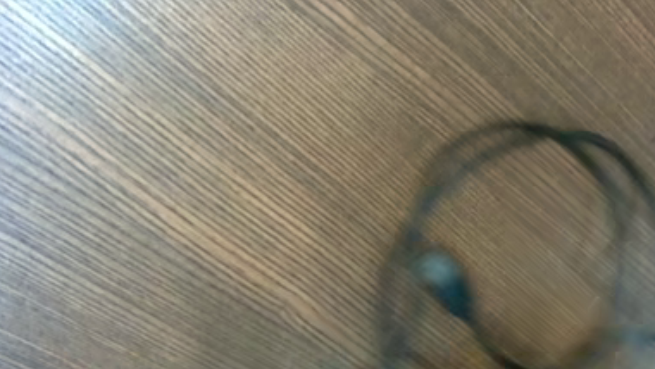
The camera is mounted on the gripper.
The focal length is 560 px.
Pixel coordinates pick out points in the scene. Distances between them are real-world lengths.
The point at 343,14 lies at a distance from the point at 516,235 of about 12.4 centimeters.
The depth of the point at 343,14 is 22.2 centimeters.
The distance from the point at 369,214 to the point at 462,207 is 4.3 centimeters.
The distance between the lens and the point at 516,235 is 25.2 centimeters.
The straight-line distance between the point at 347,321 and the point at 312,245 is 3.8 centimeters.
